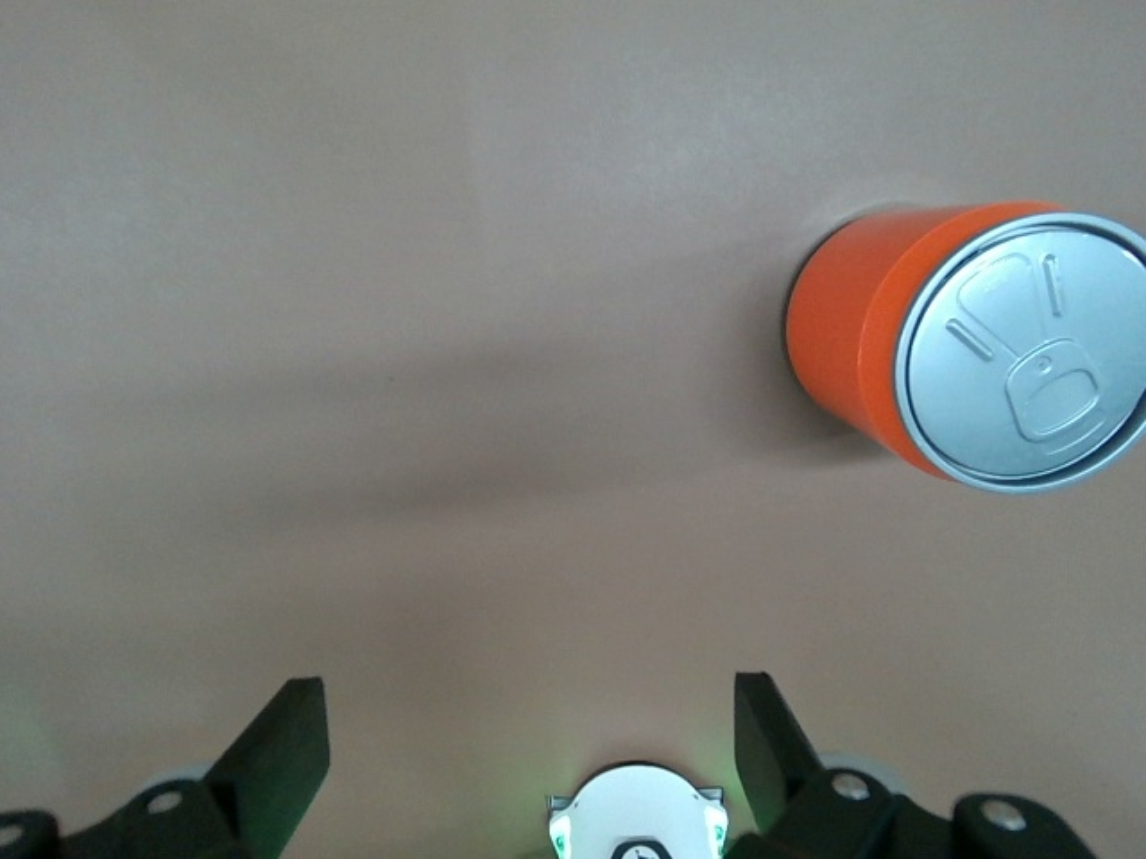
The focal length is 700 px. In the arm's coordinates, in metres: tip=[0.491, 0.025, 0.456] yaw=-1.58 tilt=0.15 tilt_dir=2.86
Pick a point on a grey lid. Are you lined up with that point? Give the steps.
Grey lid: pixel (1021, 358)
Where the gripper would land: (581, 364)
Offset right in the image ≈ 0.260 m
Offset up in the image ≈ 0.036 m
Image right, in the arm's axes = (cos(yaw), sin(yaw)) = (cos(-1.58), sin(-1.58)) = (-0.009, -1.000)
Image up, in the arm's axes = (-sin(yaw), cos(yaw)) = (1.000, -0.009)
Move = offset right · image right + offset up · image up = 0.260 · (-0.009, -1.000) + 0.036 · (1.000, -0.009) = (0.034, -0.260) m
New position = tip + move = (0.491, 0.025) + (0.034, -0.260) = (0.525, -0.235) m
Length of the move = √(0.034² + (-0.260)²) = 0.262 m
Lined up (within 0.02 m)? 0.262 ≥ 0.02, so no
